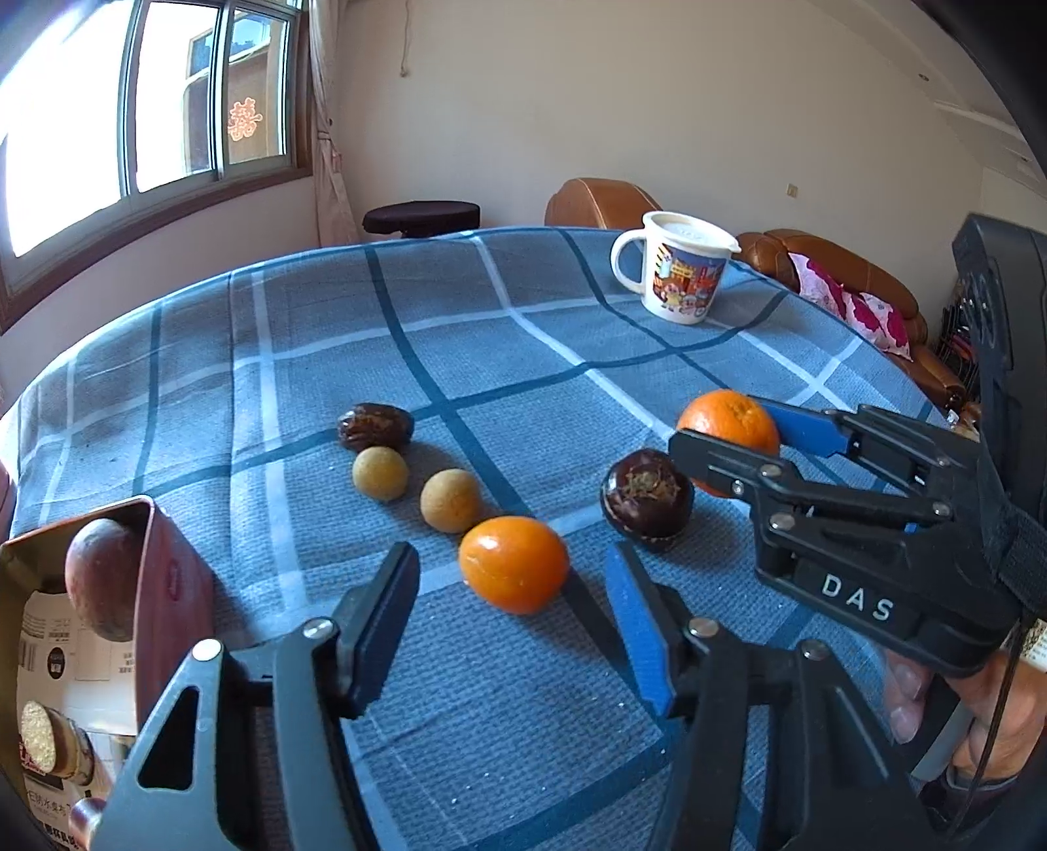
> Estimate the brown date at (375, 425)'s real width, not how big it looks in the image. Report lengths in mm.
20 millimetres
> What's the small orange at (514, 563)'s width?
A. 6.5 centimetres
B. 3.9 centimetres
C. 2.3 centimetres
B
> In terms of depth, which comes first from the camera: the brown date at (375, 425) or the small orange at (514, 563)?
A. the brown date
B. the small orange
B
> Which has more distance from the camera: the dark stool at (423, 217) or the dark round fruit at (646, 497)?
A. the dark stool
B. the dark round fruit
A
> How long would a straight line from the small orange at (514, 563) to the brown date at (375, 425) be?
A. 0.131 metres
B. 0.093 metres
B
